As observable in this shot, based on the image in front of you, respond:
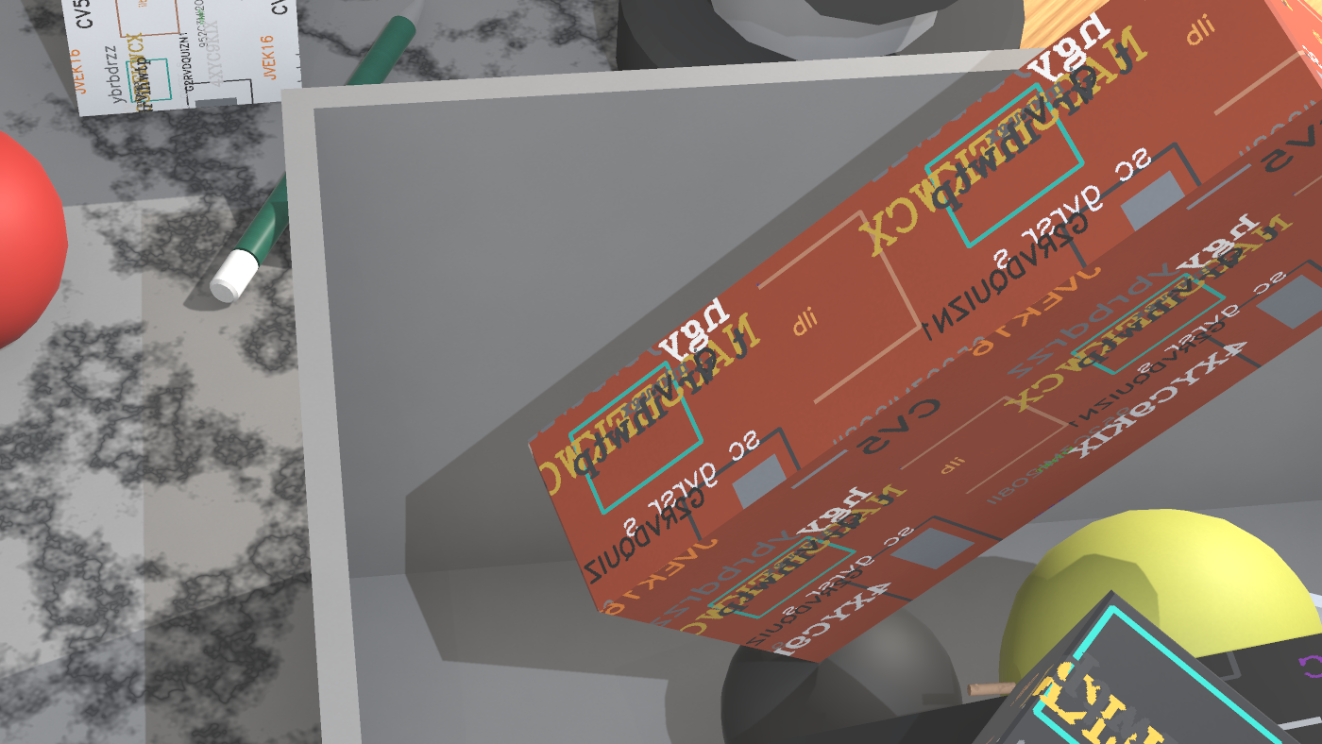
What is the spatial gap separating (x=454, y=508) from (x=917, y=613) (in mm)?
126

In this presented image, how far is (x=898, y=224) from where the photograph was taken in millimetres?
483

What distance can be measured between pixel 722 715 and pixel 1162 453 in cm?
16.0

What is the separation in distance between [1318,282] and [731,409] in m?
0.120

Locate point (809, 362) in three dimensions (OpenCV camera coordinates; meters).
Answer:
(0.029, -0.002, 0.487)

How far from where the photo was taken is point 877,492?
50.6cm

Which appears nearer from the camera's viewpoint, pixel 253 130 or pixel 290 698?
pixel 290 698

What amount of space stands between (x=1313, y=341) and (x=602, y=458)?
23.1cm

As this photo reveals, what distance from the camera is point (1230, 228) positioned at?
1.534 ft

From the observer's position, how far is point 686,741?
640 millimetres

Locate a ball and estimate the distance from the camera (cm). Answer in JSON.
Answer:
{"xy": [838, 684], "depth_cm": 56.9}

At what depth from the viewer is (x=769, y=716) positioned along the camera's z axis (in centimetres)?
57.3

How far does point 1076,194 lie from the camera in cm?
46.2

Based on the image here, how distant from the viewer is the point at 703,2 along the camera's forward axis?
2.577ft

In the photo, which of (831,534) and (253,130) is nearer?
(831,534)

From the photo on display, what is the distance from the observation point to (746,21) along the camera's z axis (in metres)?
0.770

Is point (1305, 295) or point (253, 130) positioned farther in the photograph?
point (253, 130)

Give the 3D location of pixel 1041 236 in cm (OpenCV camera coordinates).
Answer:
(7.0, -2.5, 46.5)
